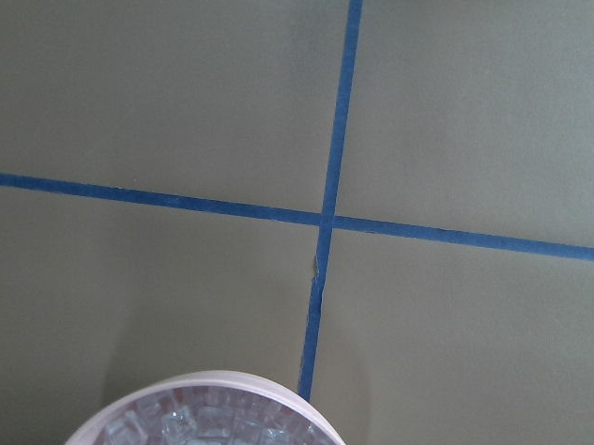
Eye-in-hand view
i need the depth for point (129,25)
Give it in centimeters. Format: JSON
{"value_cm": 34.0}
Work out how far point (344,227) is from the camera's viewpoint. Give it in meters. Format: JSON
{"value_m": 0.338}
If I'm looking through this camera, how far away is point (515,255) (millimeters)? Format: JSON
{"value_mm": 338}
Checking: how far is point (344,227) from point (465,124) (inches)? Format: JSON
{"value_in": 4.9}
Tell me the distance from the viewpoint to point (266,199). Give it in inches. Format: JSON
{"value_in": 13.3}
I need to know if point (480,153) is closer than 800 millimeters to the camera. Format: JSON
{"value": true}
